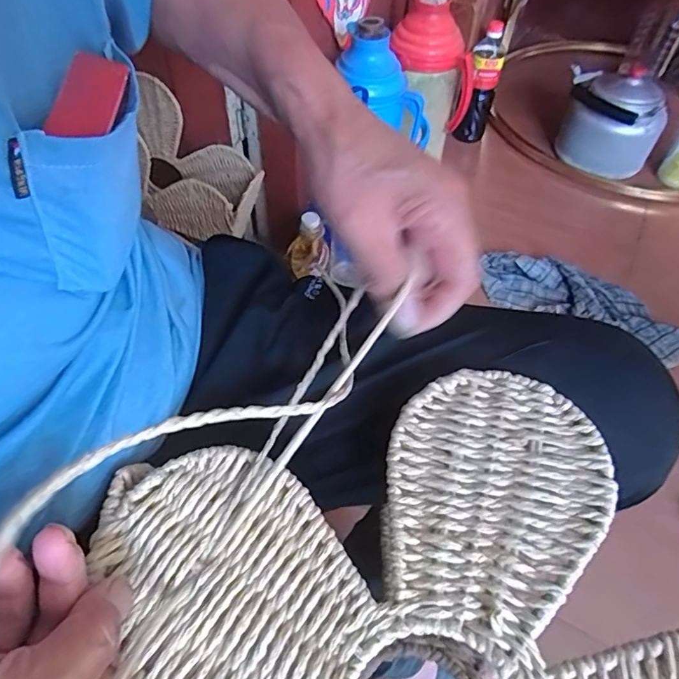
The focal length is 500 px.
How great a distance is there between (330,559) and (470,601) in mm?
68

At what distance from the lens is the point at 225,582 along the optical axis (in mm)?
240

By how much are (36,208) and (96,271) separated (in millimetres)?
51

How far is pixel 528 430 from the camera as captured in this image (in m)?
0.28

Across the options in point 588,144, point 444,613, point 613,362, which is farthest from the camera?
point 588,144

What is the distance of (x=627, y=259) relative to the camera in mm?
1194

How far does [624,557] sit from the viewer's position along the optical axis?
79.0cm

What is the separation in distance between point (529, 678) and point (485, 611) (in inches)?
1.15

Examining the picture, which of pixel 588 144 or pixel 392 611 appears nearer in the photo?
pixel 392 611

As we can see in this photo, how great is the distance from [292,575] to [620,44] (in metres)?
1.85

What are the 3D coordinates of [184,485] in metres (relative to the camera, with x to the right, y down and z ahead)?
(-0.083, 0.078, 0.268)

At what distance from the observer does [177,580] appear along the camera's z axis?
24.2 centimetres

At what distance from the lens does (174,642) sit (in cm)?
22.8

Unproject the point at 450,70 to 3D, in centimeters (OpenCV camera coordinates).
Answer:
(21.7, -52.7, 99.4)

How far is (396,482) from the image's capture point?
0.27m

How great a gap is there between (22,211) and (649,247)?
4.158ft

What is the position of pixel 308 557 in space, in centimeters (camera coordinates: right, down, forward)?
(-1.6, 10.7, 24.9)

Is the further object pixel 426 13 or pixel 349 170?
pixel 426 13

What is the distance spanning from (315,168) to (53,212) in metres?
0.14

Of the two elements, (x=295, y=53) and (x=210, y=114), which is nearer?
(x=295, y=53)

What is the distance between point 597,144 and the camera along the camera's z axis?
3.896 ft

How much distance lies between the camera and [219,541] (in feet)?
0.82

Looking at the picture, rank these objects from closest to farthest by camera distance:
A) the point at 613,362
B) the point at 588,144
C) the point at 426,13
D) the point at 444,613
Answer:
the point at 444,613 < the point at 613,362 < the point at 426,13 < the point at 588,144
